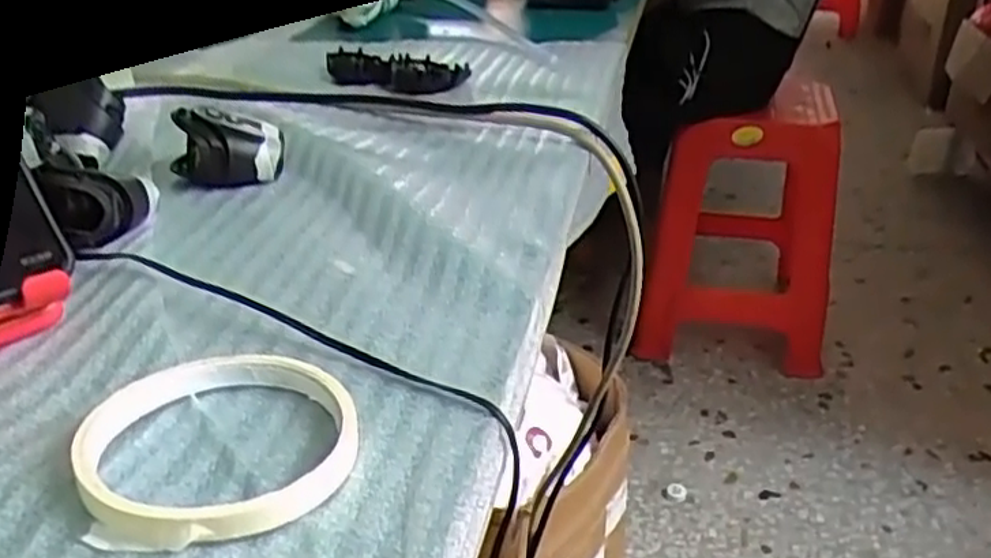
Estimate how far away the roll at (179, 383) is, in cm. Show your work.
Edges: (74, 478), (358, 420)
Actual size ~ 9.7 cm
Size in pixels = sqrt((358 - 74)**2 + (478 - 420)**2) = 290 px
Focal length ~ 840 px
Depth = focal length * actual size / size in pixels = 840 * 9.7 / 290 = 28.1 cm
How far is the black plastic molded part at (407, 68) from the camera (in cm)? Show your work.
Edges: (325, 64), (465, 80)
Actual size ~ 10.8 cm
Size in pixels = sqrt((465 - 325)**2 + (80 - 64)**2) = 141 px
Depth = focal length * actual size / size in pixels = 840 * 10.8 / 141 = 64.3 cm
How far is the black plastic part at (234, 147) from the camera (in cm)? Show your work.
Edges: (171, 163), (283, 163)
Actual size ~ 6.3 cm
Size in pixels = 283 - 171 = 112 px
Depth = focal length * actual size / size in pixels = 840 * 6.3 / 112 = 47.2 cm
